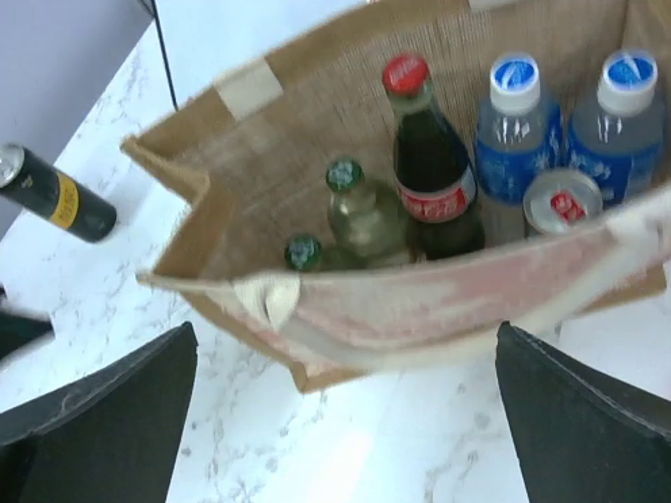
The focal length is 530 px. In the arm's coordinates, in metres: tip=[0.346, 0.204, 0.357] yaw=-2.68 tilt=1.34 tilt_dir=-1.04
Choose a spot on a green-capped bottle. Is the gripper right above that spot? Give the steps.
Green-capped bottle: at (368, 217)
Going straight down, the gripper lands at: (464, 464)
Offset right in the image ~ -0.042 m
Offset up in the image ~ 0.167 m
Image right, in the arm's axes = (cos(yaw), sin(yaw)) = (cos(-2.68), sin(-2.68)) = (-0.895, -0.445)
Image up, in the arm's axes = (-sin(yaw), cos(yaw)) = (0.445, -0.895)
Move = offset right * image right + offset up * image up = -0.042 * (-0.895, -0.445) + 0.167 * (0.445, -0.895) = (0.112, -0.131) m
Goal = tip + move = (0.346, 0.204) + (0.112, -0.131) = (0.458, 0.073) m
Length of the move = sqrt(0.112**2 + (-0.131)**2) = 0.172 m
Lined up (within 0.02 m)? 0.172 >= 0.02, so no
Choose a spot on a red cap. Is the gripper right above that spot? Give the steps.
Red cap: at (406, 70)
Going straight down, the gripper lands at: (464, 464)
Offset right in the image ~ 0.011 m (as if seen from straight overhead; perspective puts the point's pixel left of the landing spot)
Offset up in the image ~ 0.189 m
Image right, in the arm's axes = (cos(yaw), sin(yaw)) = (cos(-2.68), sin(-2.68)) = (-0.895, -0.445)
Image up, in the arm's axes = (-sin(yaw), cos(yaw)) = (0.445, -0.895)
Move = offset right * image right + offset up * image up = 0.011 * (-0.895, -0.445) + 0.189 * (0.445, -0.895) = (0.074, -0.174) m
Goal = tip + move = (0.346, 0.204) + (0.074, -0.174) = (0.420, 0.030) m
Length of the move = sqrt(0.074**2 + (-0.174)**2) = 0.189 m
Lined up (within 0.02 m)? 0.189 >= 0.02, so no
